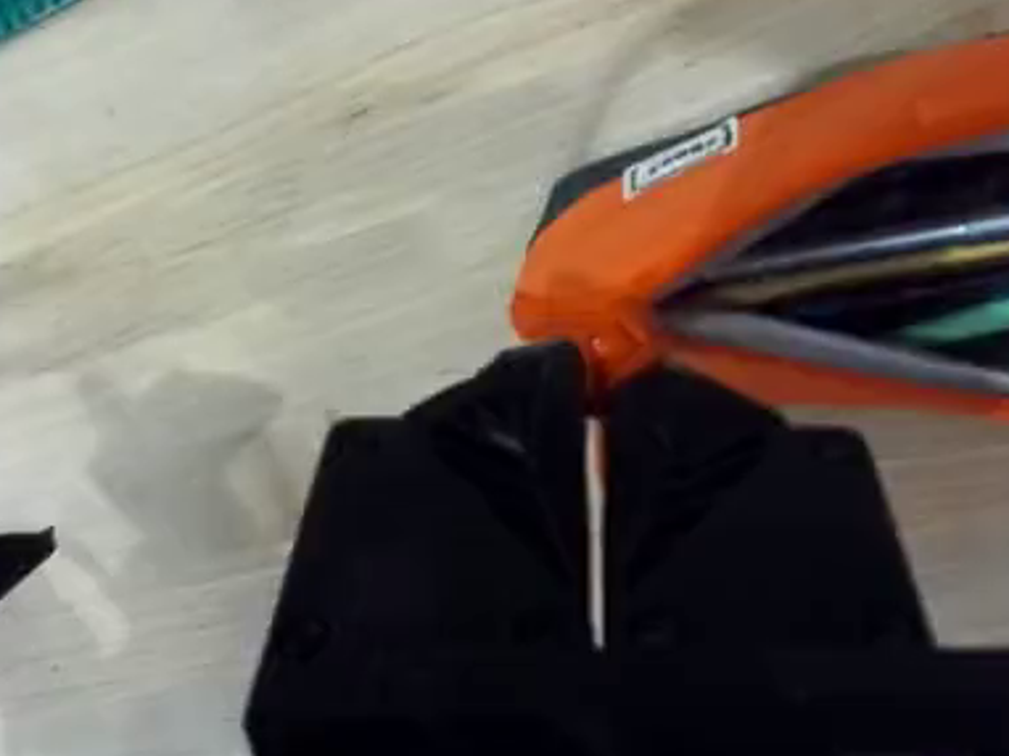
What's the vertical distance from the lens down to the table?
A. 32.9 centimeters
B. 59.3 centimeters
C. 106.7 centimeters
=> A. 32.9 centimeters
